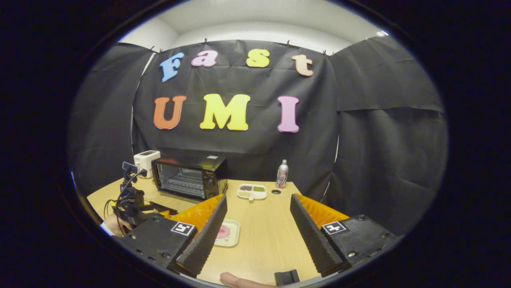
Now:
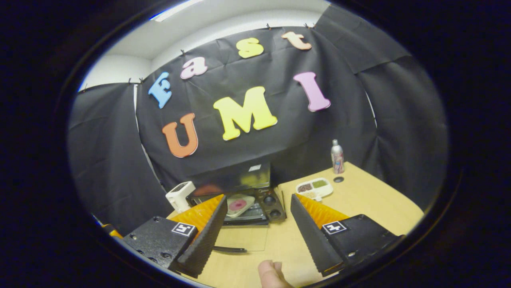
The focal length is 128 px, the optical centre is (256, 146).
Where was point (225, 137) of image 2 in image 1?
[201, 126]
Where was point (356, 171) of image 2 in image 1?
[294, 191]
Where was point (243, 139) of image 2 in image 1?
[214, 132]
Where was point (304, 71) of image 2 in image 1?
[289, 95]
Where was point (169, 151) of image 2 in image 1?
[152, 120]
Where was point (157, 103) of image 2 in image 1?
[162, 76]
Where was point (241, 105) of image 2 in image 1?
[225, 104]
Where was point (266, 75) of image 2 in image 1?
[257, 87]
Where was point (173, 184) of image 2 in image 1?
[142, 149]
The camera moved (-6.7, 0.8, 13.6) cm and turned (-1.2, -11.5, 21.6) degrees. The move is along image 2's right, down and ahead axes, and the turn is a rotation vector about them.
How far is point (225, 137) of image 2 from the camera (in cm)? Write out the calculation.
Same point in image 1: (201, 126)
Lens distortion: small
Corrected for the turn = (201, 126) rotated by (1.2, 11.5, -21.6) degrees = (225, 140)
Disparity in y = 140 - 137 = 3 px, too small to triangulate
Depth ≈ 78.1 cm
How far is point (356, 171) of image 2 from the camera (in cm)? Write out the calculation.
Same point in image 1: (294, 191)
Lens distortion: too large to triangulate
Depth ≈ 51.2 cm
